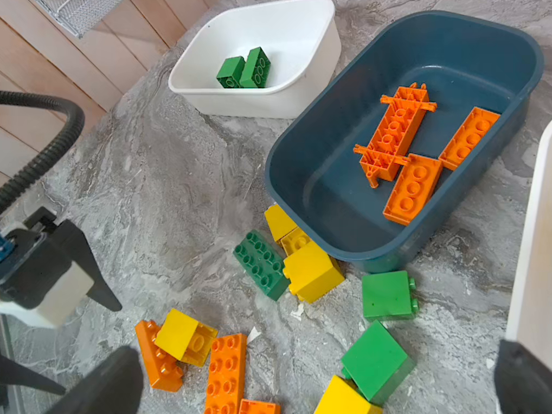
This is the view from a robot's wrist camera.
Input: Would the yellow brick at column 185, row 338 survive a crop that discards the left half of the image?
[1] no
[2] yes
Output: 1
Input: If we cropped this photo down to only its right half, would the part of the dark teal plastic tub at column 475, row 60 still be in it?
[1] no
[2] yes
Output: 2
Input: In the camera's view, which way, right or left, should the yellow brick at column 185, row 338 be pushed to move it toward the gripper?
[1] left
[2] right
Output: 2
